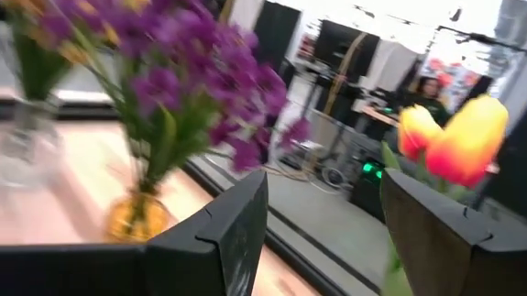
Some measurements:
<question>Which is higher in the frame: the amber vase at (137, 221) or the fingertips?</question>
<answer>the fingertips</answer>
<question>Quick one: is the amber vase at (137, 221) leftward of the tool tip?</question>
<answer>yes</answer>
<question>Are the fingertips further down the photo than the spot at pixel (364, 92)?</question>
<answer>yes</answer>
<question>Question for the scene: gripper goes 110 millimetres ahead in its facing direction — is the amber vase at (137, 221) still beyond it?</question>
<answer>yes</answer>
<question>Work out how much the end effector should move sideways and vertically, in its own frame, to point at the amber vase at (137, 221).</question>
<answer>left 181 millimetres / down 143 millimetres</answer>
